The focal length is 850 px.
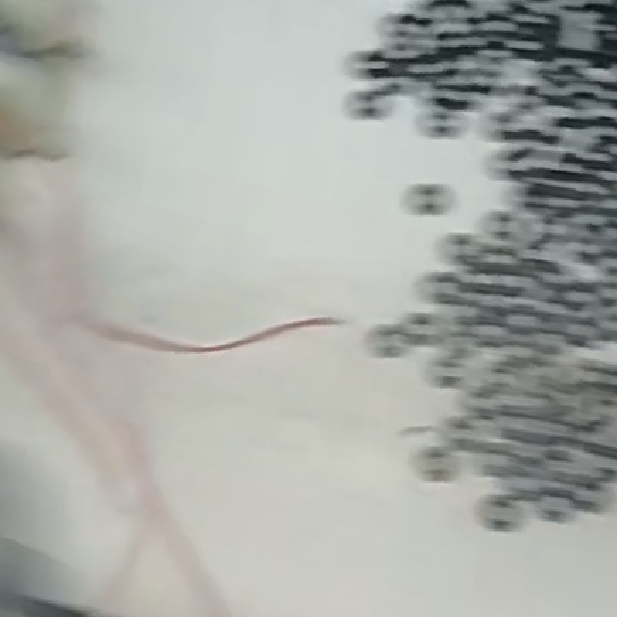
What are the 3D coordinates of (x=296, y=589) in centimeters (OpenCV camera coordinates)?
(-0.4, 8.3, 24.9)

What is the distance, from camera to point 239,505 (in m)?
0.25

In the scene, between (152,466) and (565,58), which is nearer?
(152,466)

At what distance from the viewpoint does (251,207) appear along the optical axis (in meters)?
0.28

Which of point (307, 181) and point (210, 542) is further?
point (307, 181)

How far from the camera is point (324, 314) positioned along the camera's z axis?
0.889 ft

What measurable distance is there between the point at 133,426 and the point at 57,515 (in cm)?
3.4

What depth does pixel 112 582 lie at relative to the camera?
9.90 inches

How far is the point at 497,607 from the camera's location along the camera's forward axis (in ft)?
0.82

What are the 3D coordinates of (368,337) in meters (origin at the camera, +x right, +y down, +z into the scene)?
(0.019, 0.009, 0.270)

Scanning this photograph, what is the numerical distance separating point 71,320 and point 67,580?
0.258 feet

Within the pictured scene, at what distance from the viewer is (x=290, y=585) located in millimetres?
249

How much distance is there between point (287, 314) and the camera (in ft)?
0.89

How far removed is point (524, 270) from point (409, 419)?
0.06m

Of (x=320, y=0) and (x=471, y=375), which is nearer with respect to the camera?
(x=471, y=375)

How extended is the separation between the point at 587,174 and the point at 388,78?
2.94 inches

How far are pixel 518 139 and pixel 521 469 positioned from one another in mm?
109

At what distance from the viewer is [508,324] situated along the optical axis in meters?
0.27

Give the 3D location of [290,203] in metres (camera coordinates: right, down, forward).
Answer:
(-0.006, -0.035, 0.280)

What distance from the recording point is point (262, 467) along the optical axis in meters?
0.26
